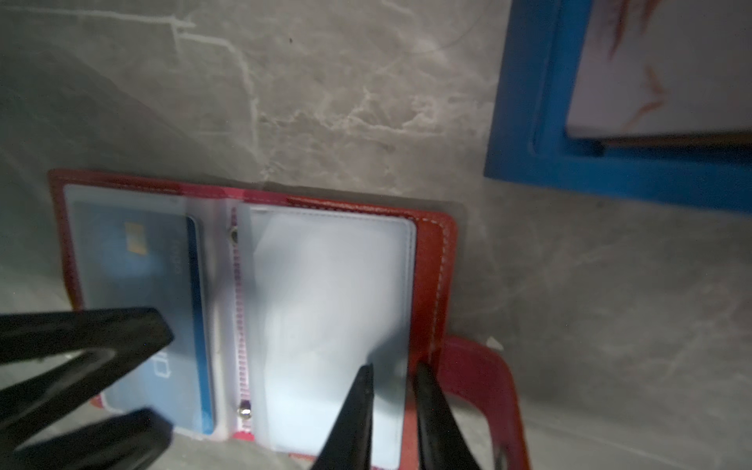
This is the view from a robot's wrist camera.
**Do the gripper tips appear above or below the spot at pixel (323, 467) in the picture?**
Above.

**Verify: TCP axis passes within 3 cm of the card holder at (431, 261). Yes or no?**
No.

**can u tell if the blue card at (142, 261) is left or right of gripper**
Left.

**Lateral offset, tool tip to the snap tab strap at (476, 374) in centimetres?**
Right by 3.0 cm.

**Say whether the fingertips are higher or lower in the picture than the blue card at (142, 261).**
Lower.

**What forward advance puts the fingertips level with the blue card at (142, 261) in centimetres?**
Roughly 1.9 cm.

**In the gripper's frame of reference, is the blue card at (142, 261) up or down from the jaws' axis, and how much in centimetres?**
Up by 3.4 cm.

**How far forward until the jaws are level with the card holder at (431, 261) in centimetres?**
Roughly 1.2 cm.

